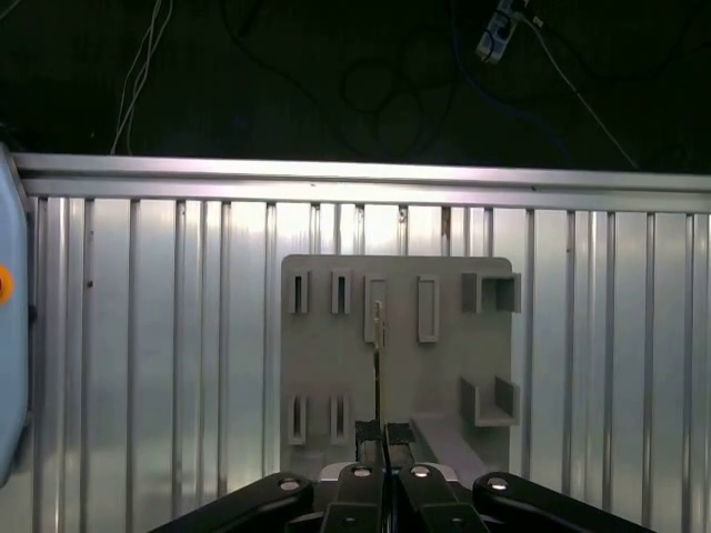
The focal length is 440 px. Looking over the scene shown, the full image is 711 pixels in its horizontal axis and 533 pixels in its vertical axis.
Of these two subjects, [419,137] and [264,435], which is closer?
[264,435]

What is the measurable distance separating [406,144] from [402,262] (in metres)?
0.931

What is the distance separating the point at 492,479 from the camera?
0.108 m

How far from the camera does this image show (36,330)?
0.381m

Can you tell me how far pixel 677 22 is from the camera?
130.5cm

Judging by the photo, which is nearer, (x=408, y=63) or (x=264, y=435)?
(x=264, y=435)

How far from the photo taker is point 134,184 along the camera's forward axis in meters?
0.387

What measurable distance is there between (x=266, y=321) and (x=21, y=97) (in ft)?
4.229

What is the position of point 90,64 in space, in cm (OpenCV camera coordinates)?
(-73.6, -58.3, 121.7)

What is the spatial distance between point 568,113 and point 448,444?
4.108 feet

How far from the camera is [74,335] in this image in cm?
38.4

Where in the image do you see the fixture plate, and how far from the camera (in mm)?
[444, 366], 395 mm

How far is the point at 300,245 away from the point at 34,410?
27.3 centimetres

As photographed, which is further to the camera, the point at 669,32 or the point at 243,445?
the point at 669,32

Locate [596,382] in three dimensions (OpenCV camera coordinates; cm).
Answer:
(22.8, 10.3, 41.1)

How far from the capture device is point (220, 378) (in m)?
0.391

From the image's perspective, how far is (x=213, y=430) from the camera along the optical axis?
0.390m

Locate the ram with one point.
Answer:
[381,360]

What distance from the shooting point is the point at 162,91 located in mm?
1222
